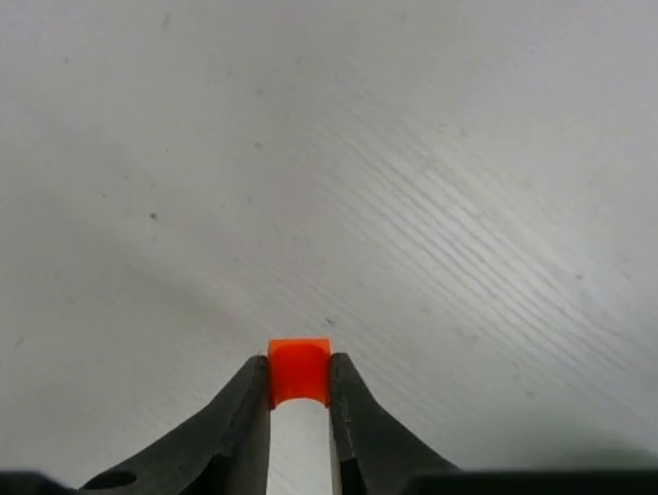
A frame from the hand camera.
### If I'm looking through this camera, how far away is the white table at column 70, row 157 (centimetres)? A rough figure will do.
22

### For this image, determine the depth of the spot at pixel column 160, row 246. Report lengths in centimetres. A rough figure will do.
22

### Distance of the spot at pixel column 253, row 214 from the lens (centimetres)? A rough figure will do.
23

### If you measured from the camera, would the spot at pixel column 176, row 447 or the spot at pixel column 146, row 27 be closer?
spot at pixel column 176, row 447

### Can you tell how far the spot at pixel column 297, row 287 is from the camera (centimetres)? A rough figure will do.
23

